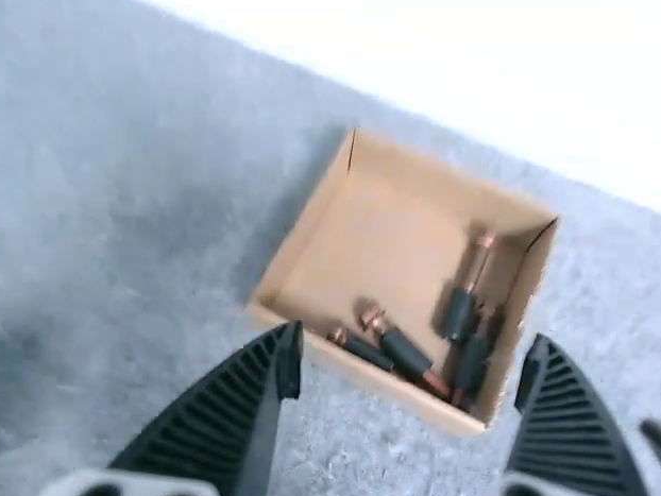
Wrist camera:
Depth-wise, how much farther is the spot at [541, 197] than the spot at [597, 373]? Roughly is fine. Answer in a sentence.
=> Compared with the spot at [597, 373], the spot at [541, 197] is farther from the lens by 56 mm.
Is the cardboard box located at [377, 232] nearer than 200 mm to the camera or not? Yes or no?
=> No.
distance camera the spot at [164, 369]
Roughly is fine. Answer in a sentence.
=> Along the camera's viewing axis, the spot at [164, 369] is 318 mm out.
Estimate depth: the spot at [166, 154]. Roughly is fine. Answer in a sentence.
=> The spot at [166, 154] has a depth from the camera of 387 mm.
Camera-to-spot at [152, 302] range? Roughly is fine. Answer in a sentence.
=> The scene depth at the spot at [152, 302] is 337 mm.
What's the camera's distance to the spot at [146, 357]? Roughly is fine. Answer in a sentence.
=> Along the camera's viewing axis, the spot at [146, 357] is 321 mm out.
